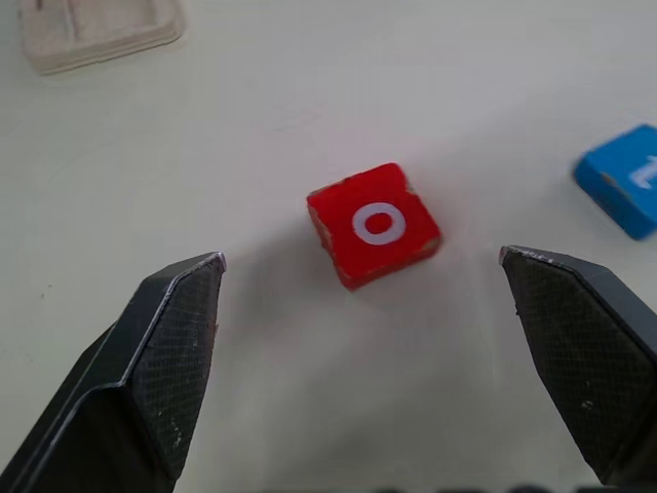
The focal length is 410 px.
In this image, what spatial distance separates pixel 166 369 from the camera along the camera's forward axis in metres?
0.067

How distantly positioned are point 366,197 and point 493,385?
5.9cm

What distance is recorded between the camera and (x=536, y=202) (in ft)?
0.415

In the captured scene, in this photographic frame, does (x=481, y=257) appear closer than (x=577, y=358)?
No

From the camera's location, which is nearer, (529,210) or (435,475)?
(435,475)

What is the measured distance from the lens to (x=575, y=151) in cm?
13.5

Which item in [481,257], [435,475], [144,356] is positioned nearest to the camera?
[144,356]

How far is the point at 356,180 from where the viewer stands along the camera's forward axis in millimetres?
120

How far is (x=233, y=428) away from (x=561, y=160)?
5.09 inches

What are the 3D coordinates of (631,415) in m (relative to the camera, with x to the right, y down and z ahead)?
(0.047, 0.026, 0.061)

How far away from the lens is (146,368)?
0.061 meters

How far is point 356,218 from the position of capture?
11.5cm

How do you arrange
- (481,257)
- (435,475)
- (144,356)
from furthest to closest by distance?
(481,257) → (435,475) → (144,356)

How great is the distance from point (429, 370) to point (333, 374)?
0.97 inches

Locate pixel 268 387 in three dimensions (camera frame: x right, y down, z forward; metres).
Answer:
(-0.014, 0.036, 0.102)

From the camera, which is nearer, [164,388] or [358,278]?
[164,388]

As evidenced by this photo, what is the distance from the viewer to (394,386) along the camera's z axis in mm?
102

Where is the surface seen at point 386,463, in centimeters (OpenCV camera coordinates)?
(1.5, 5.1, 9.4)

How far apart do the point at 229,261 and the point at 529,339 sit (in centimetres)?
8.2

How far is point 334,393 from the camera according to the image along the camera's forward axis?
102mm

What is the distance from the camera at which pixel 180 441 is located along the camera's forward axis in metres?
0.069

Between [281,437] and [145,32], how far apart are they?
0.543 ft

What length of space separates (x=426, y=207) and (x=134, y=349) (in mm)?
94
